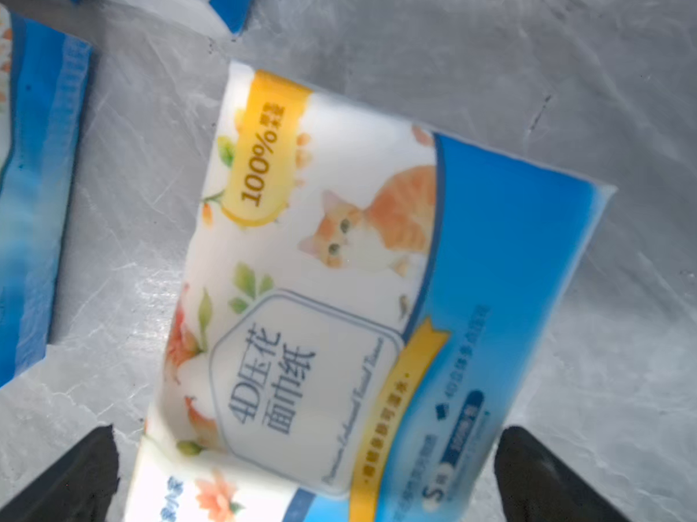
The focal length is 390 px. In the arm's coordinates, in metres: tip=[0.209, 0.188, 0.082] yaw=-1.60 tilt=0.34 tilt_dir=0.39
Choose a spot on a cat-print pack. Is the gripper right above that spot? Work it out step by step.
Cat-print pack: pixel (366, 279)
Spot straight below the gripper: (311, 450)
Offset right in the picture ≈ 0.012 m
Offset up in the picture ≈ 0.043 m
Picture right, in the arm's axes = (cos(yaw), sin(yaw)) = (cos(-1.60), sin(-1.60)) = (-0.029, -1.000)
Picture up, in the arm's axes = (-sin(yaw), cos(yaw)) = (1.000, -0.029)
Move = offset right × picture right + offset up × picture up = 0.012 × (-0.029, -1.000) + 0.043 × (1.000, -0.029) = (0.043, -0.013) m
New position = tip + move = (0.209, 0.188) + (0.043, -0.013) = (0.252, 0.175) m
Distance to move = √(0.043² + (-0.013)²) = 0.045 m
Lined up (within 0.02 m)? 0.045 ≥ 0.02, so no
